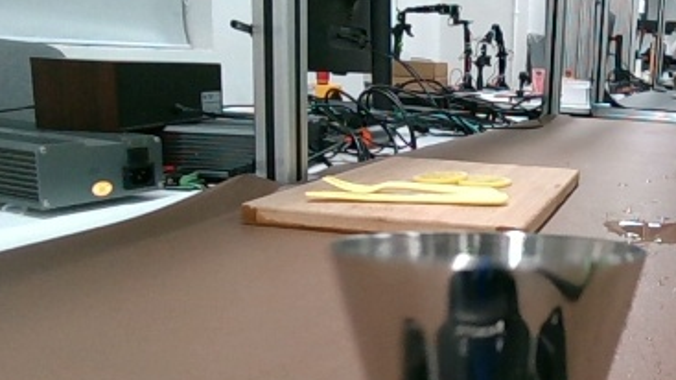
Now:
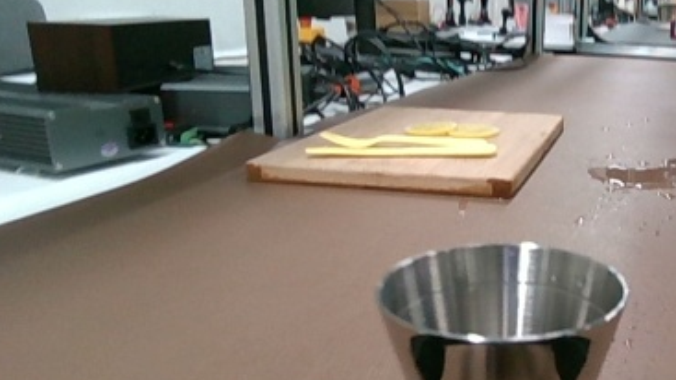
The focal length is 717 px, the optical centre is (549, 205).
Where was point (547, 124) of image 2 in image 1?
[562, 177]
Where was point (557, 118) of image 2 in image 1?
[572, 172]
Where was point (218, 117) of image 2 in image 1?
[220, 160]
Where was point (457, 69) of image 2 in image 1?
[472, 126]
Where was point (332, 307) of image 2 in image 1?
[314, 356]
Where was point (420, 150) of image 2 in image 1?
[427, 197]
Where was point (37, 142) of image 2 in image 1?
[26, 178]
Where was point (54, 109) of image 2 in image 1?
[46, 144]
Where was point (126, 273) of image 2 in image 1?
[91, 313]
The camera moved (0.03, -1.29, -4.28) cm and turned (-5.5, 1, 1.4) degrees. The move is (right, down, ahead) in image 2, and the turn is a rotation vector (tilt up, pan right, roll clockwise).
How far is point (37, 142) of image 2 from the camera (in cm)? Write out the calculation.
In image 1: (26, 178)
Lens distortion: too large to triangulate
Depth ~ 62.5 cm
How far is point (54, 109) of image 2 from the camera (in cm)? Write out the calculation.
In image 1: (46, 144)
Lens distortion: too large to triangulate
Depth ~ 62.2 cm
